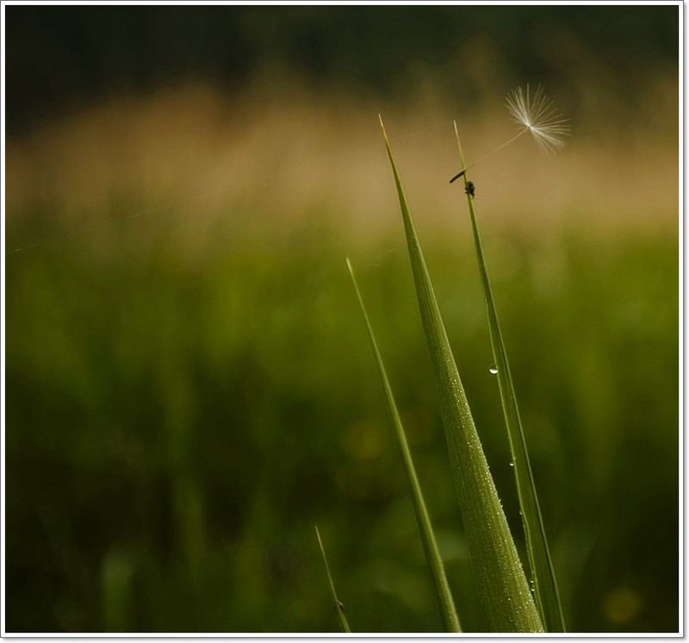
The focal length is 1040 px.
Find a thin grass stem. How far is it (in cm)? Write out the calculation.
Pixel: (520, 449)
Edges: (455, 121), (555, 628)
Size in pixels = sqrt((555 - 455)^2 + (628 - 121)^2) = 517 px
True size: about 7.2 cm
Distance = focal length * true size / size in pixels = 1040 * 7.2 / 517 = 14.5 cm
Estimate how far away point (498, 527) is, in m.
0.136
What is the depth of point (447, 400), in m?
0.138
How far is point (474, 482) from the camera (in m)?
0.138
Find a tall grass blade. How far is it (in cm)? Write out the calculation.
Pixel: (470, 464)
Edges: (381, 119), (515, 629)
Size in pixels = sqrt((515 - 381)^2 + (629 - 119)^2) = 527 px
True size: about 7.0 cm
Distance = focal length * true size / size in pixels = 1040 * 7.0 / 527 = 13.8 cm
